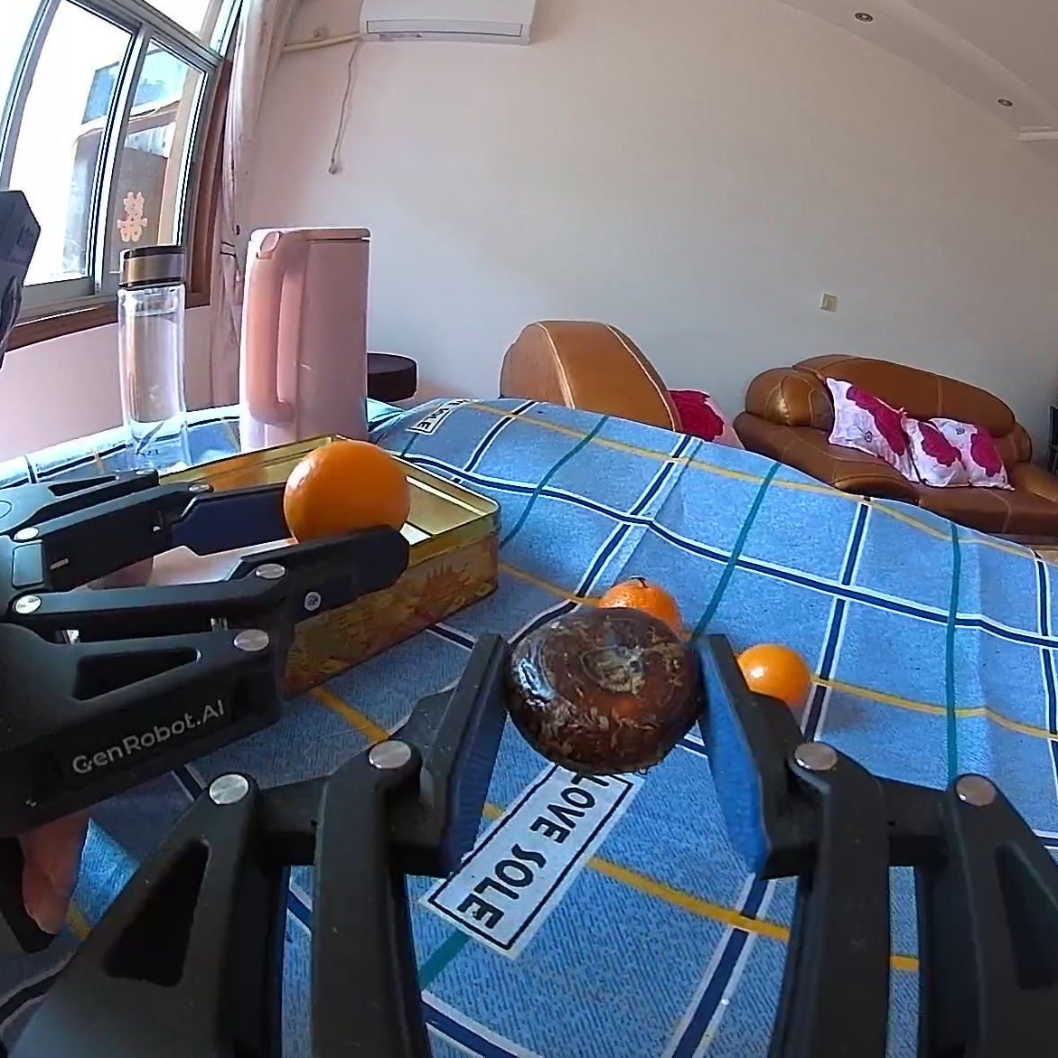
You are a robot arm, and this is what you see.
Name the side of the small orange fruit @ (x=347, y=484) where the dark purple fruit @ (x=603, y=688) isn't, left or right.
left

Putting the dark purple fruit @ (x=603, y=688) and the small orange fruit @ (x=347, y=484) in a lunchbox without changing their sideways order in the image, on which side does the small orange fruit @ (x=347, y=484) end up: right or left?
left

